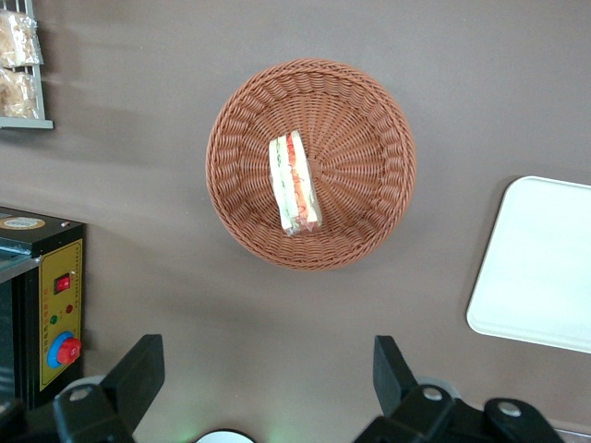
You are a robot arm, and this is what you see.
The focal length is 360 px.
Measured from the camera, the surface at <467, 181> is 21.3 in away.
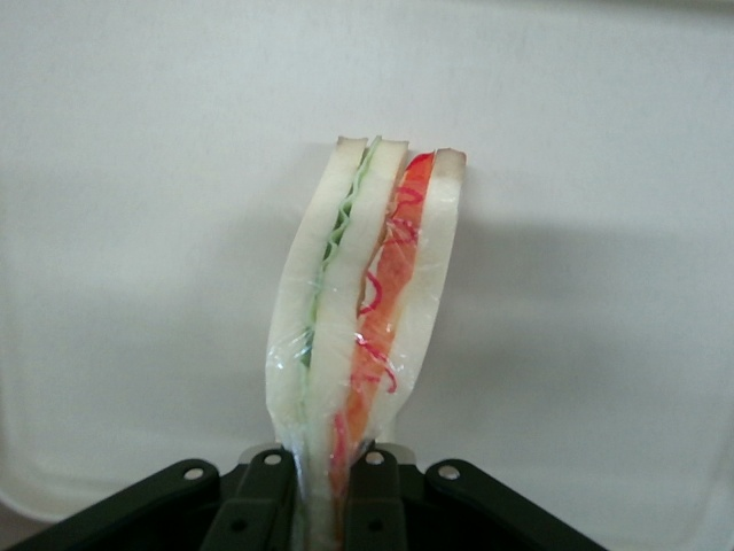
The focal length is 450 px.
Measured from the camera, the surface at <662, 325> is 7.8 in away.
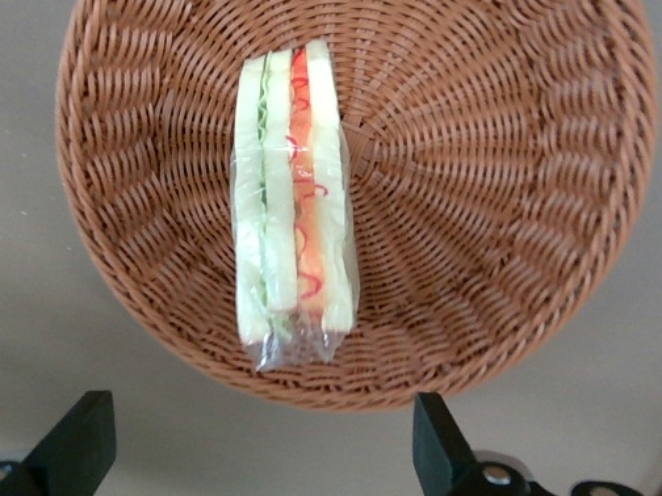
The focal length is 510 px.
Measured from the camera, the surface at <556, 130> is 10.9 in away.
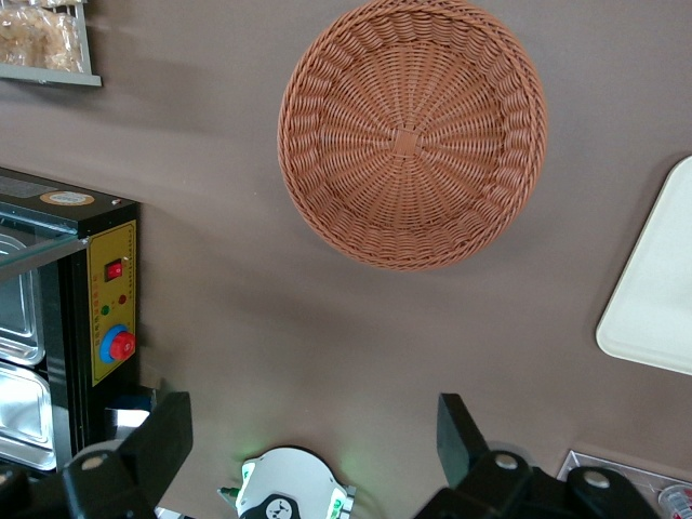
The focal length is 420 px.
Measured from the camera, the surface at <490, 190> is 19.5 in away.
